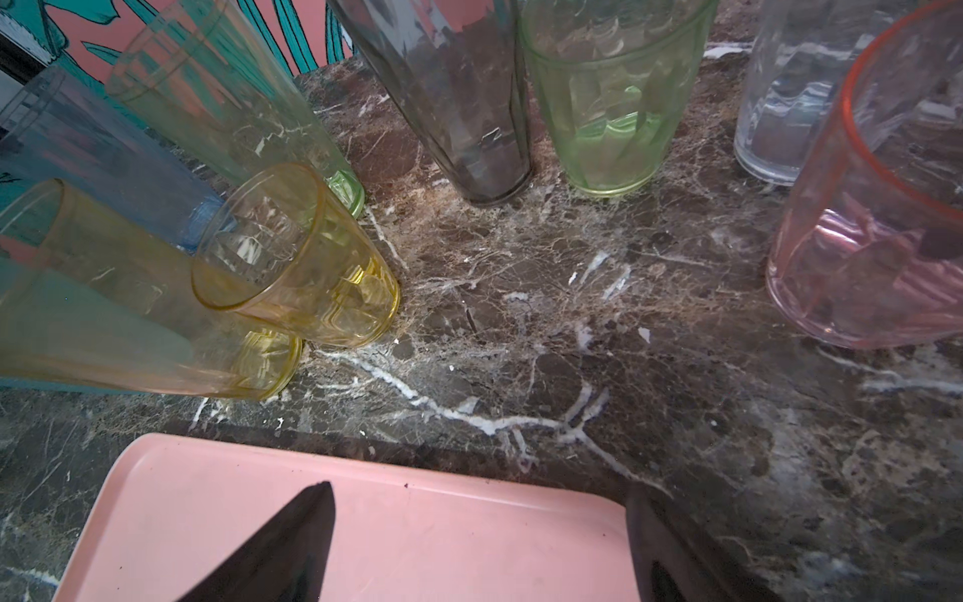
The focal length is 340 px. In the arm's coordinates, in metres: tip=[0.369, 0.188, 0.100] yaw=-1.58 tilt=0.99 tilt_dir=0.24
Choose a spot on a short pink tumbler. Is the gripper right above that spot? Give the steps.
Short pink tumbler: pixel (864, 277)
Going straight down, the gripper lands at: (532, 502)
Gap right in the picture: about 0.122 m
Gap up in the picture: about 0.059 m
Picture right, in the arm's axes = (cos(yaw), sin(yaw)) = (cos(-1.58), sin(-1.58)) = (-0.009, -1.000)
Picture up, in the arm's axes = (-sin(yaw), cos(yaw)) = (1.000, -0.009)
Move = gap right * picture right + gap up * picture up = 0.122 * (-0.009, -1.000) + 0.059 * (1.000, -0.009) = (0.058, -0.123) m
Goal = tip + move = (0.369, 0.188) + (0.058, -0.123) = (0.427, 0.065) m
Distance to move = sqrt(0.058^2 + (-0.123)^2) = 0.136 m
Lined up (within 0.02 m)? 0.136 >= 0.02, so no
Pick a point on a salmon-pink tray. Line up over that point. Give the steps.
Salmon-pink tray: pixel (436, 536)
Going straight down, the gripper lands at: (532, 502)
Gap right in the picture: about -0.051 m
Gap up in the picture: about -0.013 m
Picture right, in the arm's axes = (cos(yaw), sin(yaw)) = (cos(-1.58), sin(-1.58)) = (-0.009, -1.000)
Picture up, in the arm's axes = (-sin(yaw), cos(yaw)) = (1.000, -0.009)
Move = gap right * picture right + gap up * picture up = -0.051 * (-0.009, -1.000) + (-0.013) * (1.000, -0.009) = (-0.013, 0.051) m
Goal = tip + move = (0.369, 0.188) + (-0.013, 0.051) = (0.356, 0.239) m
Distance to move = sqrt((-0.013)^2 + 0.051^2) = 0.053 m
Already lined up (within 0.02 m)? 0.053 >= 0.02, so no
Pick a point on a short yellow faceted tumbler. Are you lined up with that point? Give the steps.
Short yellow faceted tumbler: pixel (289, 281)
Going straight down, the gripper lands at: (532, 502)
Gap right in the picture: about -0.088 m
Gap up in the picture: about 0.085 m
Picture right, in the arm's axes = (cos(yaw), sin(yaw)) = (cos(-1.58), sin(-1.58)) = (-0.009, -1.000)
Picture up, in the arm's axes = (-sin(yaw), cos(yaw)) = (1.000, -0.009)
Move = gap right * picture right + gap up * picture up = -0.088 * (-0.009, -1.000) + 0.085 * (1.000, -0.009) = (0.086, 0.087) m
Goal = tip + move = (0.369, 0.188) + (0.086, 0.087) = (0.455, 0.275) m
Distance to move = sqrt(0.086^2 + 0.087^2) = 0.122 m
Lined up (within 0.02 m)? 0.122 >= 0.02, so no
